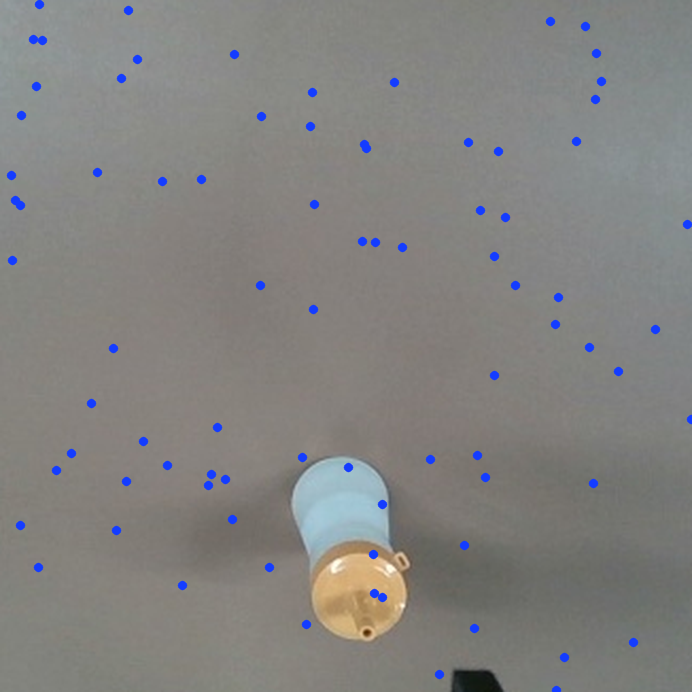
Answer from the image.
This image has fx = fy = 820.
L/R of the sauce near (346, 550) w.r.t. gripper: right
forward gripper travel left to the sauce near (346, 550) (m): 0.293
